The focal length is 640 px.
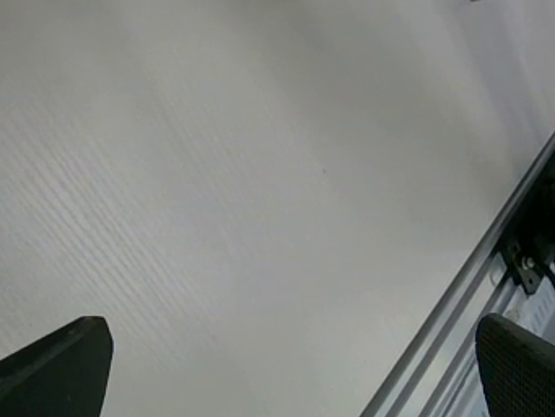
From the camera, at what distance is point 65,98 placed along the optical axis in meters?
0.324

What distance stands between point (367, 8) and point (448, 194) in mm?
167

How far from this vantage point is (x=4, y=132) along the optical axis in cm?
30.2

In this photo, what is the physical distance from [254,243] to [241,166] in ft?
0.157

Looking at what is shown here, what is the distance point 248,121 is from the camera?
402 mm

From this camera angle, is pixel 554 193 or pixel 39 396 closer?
pixel 39 396

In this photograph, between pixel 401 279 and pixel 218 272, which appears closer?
pixel 218 272

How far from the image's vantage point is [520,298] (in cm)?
60.3

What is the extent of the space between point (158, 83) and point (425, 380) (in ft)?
1.012

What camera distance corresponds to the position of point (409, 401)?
1.584 ft

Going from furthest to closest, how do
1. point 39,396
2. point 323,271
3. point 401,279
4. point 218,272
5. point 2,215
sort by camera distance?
1. point 401,279
2. point 323,271
3. point 218,272
4. point 2,215
5. point 39,396

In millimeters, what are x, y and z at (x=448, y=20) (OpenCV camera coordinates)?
(149, -164, 565)

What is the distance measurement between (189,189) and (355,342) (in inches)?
6.70

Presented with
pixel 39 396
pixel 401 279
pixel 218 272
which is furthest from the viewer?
pixel 401 279

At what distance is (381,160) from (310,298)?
0.424 feet

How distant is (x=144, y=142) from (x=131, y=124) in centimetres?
1.2

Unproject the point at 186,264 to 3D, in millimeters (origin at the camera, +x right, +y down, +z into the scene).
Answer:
(-52, 32, 362)

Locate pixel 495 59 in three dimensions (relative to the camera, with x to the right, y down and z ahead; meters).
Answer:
(0.209, -0.142, 0.615)

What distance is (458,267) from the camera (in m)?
0.543

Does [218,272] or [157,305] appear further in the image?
[218,272]

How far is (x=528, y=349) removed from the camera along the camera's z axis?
0.116 meters

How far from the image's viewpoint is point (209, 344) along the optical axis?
0.366m

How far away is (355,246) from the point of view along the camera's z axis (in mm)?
458
